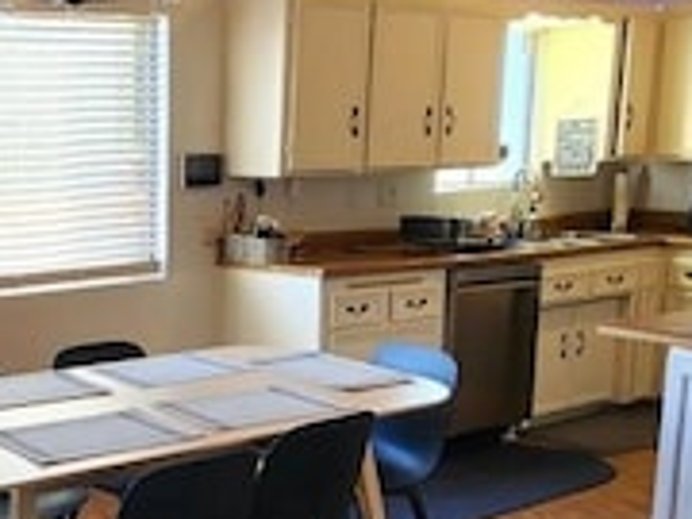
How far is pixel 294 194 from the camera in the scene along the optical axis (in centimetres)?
517

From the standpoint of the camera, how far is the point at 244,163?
4.81m

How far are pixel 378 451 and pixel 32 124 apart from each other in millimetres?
1896

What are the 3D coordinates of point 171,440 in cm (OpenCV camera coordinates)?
(-42, 44, 252)

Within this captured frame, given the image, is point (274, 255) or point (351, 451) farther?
point (274, 255)

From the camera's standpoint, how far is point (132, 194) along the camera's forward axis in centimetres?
456

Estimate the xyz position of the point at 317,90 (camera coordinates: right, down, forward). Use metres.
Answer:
(-0.16, -0.73, 4.78)

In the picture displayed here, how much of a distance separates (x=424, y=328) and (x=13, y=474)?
3.06 metres

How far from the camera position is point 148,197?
4.63 m

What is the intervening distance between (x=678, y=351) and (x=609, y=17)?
2.88 m

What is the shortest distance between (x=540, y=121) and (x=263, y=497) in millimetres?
4314

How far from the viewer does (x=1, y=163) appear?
13.3 ft

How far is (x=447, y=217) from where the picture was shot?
230 inches

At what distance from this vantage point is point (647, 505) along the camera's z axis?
470cm

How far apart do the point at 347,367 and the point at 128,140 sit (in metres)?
1.68

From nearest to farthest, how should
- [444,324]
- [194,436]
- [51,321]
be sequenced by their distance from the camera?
[194,436] → [51,321] → [444,324]

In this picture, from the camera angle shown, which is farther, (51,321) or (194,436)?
(51,321)

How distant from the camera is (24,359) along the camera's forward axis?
4.14 metres

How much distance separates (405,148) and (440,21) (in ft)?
1.96

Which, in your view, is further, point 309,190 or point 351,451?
point 309,190

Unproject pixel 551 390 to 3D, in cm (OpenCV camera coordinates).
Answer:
(93, 66, 573)

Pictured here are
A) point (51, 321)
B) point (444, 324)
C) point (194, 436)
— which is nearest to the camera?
point (194, 436)

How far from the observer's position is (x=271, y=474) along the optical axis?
2.54 m
